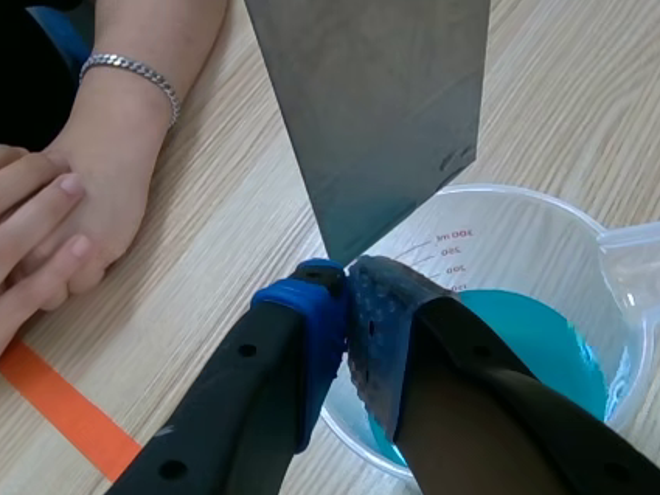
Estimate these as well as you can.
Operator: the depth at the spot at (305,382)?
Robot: about 109 millimeters
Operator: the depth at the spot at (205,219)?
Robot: about 341 millimeters
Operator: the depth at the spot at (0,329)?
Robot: about 299 millimeters
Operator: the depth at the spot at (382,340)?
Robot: about 112 millimeters
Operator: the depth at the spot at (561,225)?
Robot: about 180 millimeters
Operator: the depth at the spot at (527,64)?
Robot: about 333 millimeters
